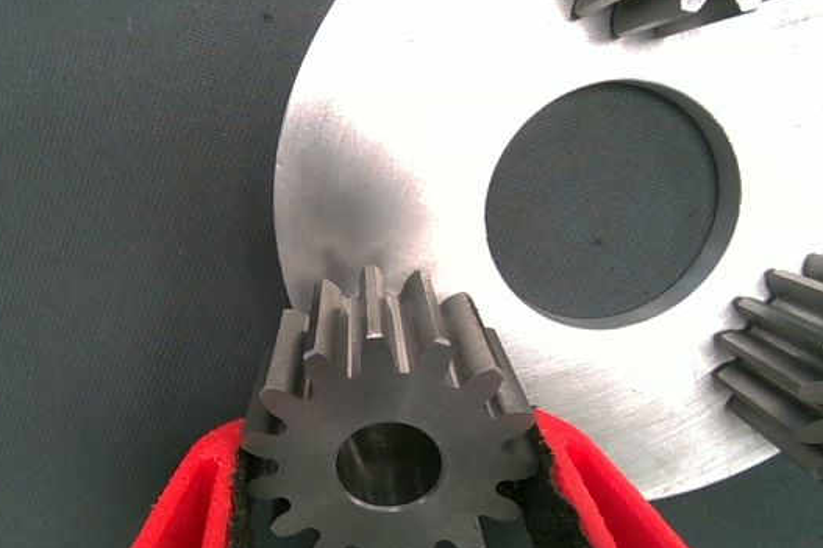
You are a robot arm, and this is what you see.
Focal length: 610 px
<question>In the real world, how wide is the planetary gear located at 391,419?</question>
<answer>3.9 cm</answer>
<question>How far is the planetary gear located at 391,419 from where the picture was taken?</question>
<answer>8.0 cm</answer>
